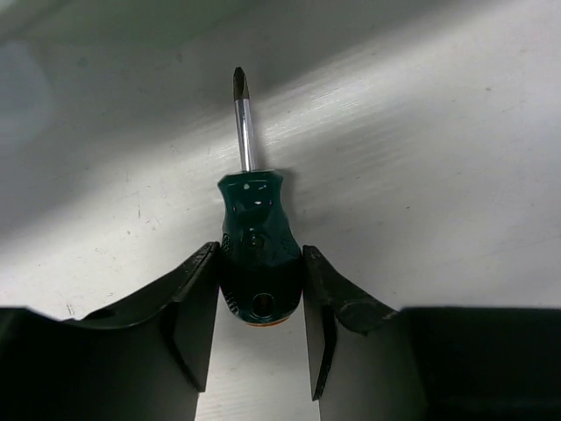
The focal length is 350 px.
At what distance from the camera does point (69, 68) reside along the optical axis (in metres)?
0.141

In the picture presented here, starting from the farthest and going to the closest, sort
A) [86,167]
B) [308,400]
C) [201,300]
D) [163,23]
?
1. [308,400]
2. [86,167]
3. [163,23]
4. [201,300]

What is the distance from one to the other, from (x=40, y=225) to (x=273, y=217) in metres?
0.118

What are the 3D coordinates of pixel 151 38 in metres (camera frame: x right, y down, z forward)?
(-0.049, -0.070, 0.136)

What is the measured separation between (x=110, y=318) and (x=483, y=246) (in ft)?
0.506

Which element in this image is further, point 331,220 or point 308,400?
point 308,400

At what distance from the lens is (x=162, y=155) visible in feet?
0.495

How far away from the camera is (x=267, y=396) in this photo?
189 mm

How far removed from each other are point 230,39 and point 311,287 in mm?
100

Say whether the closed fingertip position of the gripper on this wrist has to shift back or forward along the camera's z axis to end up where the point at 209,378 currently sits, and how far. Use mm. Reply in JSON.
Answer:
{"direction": "forward", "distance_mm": 38}

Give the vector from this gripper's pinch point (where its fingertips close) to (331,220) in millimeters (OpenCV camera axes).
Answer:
(31, -14, 6)

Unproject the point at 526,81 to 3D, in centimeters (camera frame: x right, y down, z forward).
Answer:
(9.9, -5.2, 13.3)

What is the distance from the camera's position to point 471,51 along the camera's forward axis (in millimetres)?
131

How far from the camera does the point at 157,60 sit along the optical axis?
0.139 m

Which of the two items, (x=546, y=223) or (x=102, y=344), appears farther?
(x=546, y=223)

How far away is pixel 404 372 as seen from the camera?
1.38 inches

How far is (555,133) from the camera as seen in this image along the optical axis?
138 millimetres

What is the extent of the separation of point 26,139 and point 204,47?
3.57 inches

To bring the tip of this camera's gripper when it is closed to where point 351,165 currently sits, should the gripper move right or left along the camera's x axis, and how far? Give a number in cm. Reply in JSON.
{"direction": "right", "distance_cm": 3.9}

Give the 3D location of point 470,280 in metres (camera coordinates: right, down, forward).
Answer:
(0.092, 0.031, 0.160)

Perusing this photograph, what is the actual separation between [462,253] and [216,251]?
111mm

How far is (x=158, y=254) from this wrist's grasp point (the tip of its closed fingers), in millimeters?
53

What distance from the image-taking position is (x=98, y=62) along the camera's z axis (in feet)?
0.460

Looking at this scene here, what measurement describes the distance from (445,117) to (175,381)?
0.135 meters

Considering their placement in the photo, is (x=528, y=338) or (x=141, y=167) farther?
(x=141, y=167)

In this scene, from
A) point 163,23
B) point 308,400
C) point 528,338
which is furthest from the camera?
point 308,400

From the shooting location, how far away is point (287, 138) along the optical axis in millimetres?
145
